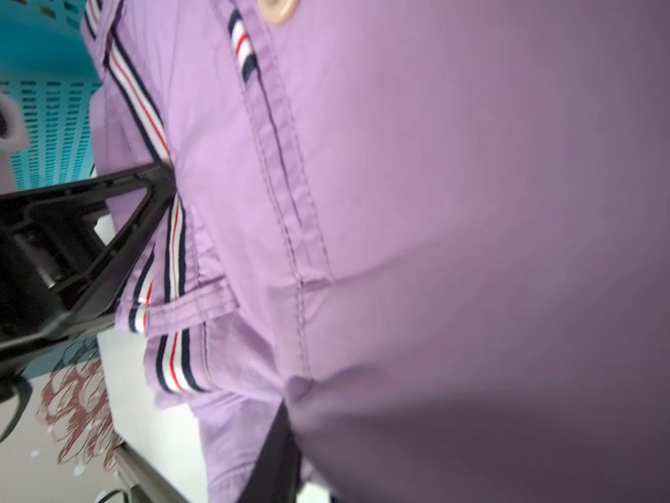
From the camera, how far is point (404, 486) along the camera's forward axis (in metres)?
0.073

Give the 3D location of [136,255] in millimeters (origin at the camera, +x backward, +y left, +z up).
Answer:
(-127, 96, -2)

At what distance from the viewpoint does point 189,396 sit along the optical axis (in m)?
0.122

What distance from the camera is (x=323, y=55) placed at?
0.060m

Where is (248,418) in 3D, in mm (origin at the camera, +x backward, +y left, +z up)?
(-115, 37, -65)

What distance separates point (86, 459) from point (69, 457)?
3.0 centimetres

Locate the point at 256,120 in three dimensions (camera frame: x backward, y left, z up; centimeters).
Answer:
(-7.2, 2.1, 3.2)

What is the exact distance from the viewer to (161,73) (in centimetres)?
11.0

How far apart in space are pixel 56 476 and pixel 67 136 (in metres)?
0.630

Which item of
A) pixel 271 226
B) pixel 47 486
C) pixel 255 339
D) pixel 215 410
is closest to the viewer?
pixel 271 226

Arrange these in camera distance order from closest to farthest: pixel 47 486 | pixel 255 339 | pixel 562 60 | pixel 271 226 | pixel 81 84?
1. pixel 562 60
2. pixel 271 226
3. pixel 255 339
4. pixel 81 84
5. pixel 47 486

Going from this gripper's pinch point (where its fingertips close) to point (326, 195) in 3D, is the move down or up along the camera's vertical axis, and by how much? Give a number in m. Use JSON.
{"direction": "up", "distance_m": 0.062}

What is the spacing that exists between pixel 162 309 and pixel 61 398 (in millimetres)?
662

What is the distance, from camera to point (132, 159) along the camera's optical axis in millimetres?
128

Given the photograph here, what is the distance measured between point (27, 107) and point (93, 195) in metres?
0.167

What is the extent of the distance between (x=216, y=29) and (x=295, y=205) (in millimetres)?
54

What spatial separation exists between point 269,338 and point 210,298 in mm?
35

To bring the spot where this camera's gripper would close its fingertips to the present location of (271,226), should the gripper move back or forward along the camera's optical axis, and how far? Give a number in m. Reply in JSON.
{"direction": "back", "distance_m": 0.019}

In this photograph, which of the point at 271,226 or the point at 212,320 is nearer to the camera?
the point at 271,226

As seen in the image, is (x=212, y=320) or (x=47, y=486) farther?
(x=47, y=486)

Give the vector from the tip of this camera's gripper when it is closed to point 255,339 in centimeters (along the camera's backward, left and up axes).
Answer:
(-0.6, 2.1, 2.0)

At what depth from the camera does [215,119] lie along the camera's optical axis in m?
0.084

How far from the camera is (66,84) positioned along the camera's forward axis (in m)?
0.195

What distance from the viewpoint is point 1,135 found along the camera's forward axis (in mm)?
107

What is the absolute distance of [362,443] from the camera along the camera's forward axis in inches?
2.97

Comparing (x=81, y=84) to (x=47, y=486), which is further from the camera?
(x=47, y=486)

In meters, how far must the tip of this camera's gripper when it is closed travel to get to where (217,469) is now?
0.063
